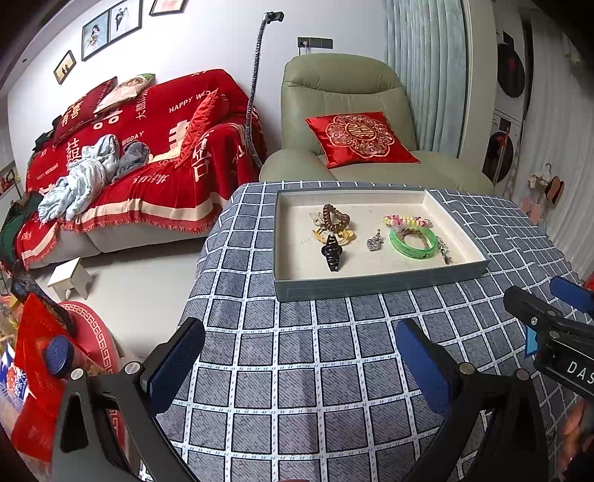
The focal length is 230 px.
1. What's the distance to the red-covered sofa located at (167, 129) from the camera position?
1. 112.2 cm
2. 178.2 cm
1. 112.2 cm
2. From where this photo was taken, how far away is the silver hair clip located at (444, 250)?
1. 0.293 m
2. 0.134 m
1. 0.293 m
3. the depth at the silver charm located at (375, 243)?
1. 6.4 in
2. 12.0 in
2. 12.0 in
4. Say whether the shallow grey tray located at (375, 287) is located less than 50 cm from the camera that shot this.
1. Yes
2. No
1. Yes
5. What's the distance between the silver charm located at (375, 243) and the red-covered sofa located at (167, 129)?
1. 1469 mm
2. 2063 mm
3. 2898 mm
1. 1469 mm
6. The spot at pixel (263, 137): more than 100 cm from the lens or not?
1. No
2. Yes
2. Yes
